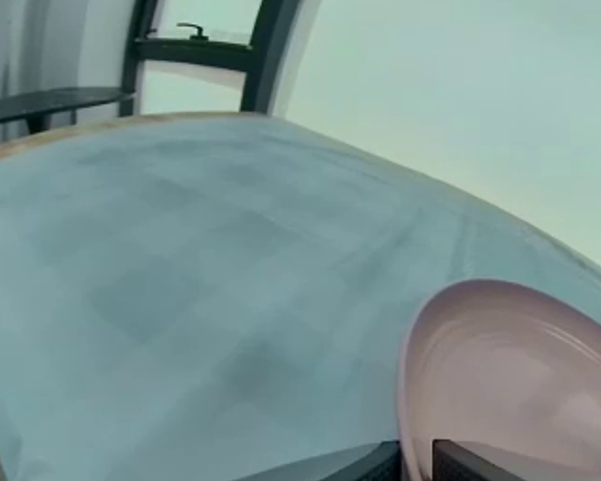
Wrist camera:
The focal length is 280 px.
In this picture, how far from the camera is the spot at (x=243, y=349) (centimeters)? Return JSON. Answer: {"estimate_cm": 13.3}
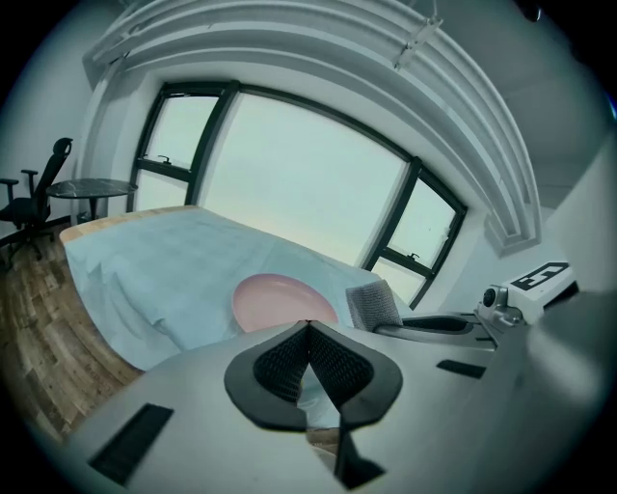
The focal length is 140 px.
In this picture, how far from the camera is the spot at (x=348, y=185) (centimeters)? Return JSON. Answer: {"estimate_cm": 110.9}
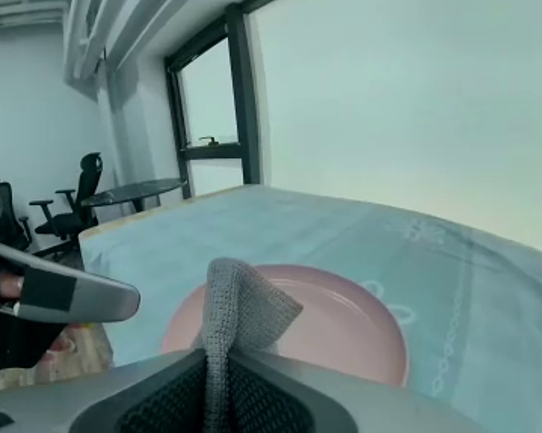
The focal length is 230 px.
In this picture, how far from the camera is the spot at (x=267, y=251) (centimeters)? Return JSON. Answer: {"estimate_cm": 44.8}
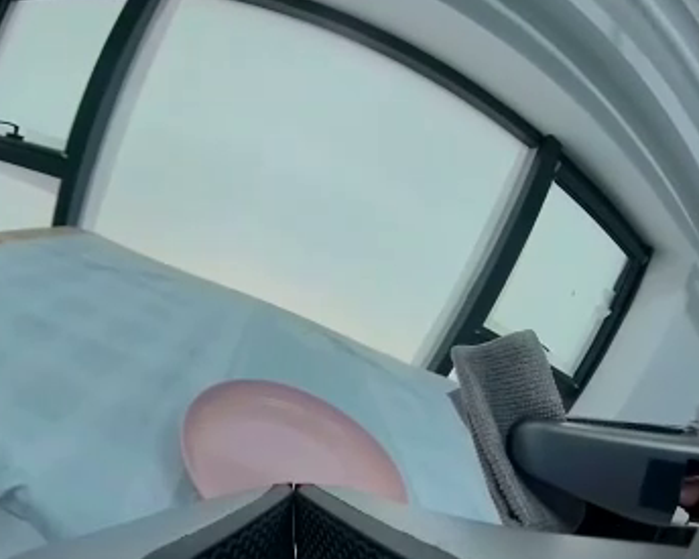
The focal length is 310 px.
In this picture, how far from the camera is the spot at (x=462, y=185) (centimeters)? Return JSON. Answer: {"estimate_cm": 122.6}
